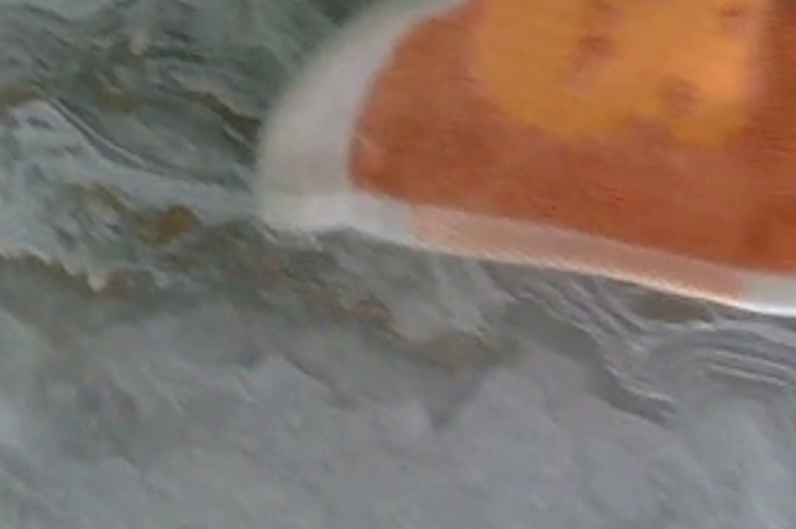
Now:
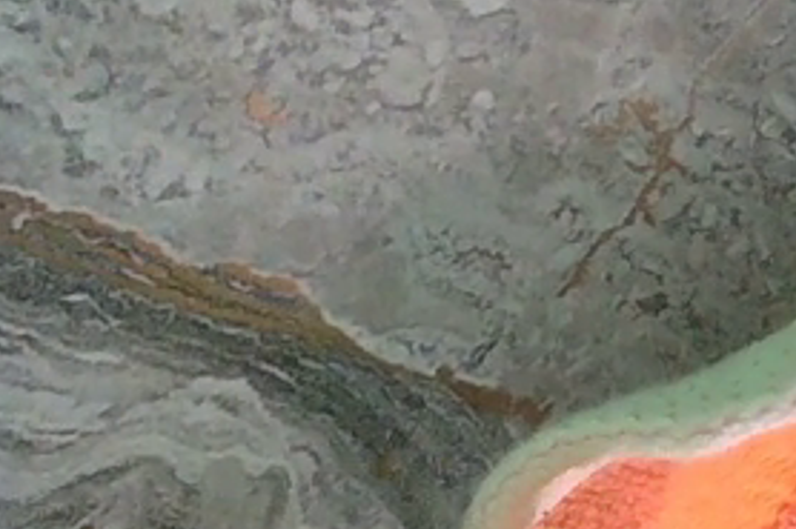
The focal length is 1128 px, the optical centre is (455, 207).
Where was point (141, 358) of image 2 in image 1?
out of view
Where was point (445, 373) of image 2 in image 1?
out of view
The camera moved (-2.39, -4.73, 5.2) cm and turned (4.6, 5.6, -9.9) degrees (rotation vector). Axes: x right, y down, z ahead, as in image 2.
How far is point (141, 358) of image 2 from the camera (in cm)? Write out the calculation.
Same point in image 1: out of view, so can't triangulate
Estimated depth ≈ 9.6 cm
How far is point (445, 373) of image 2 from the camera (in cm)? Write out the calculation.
Same point in image 1: out of view, so can't triangulate
Estimated depth ≈ 10.7 cm
